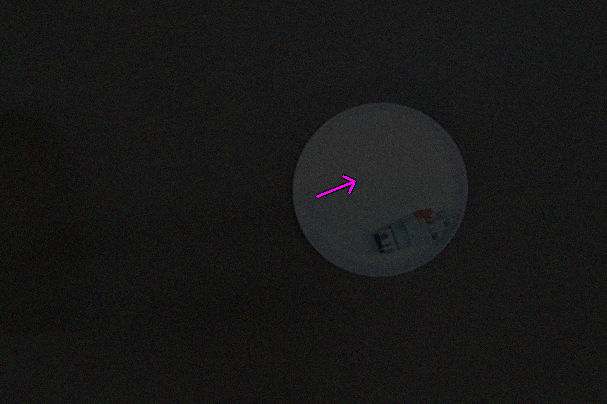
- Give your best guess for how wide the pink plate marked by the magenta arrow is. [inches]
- The estimated width of the pink plate marked by the magenta arrow is 7.4 in.
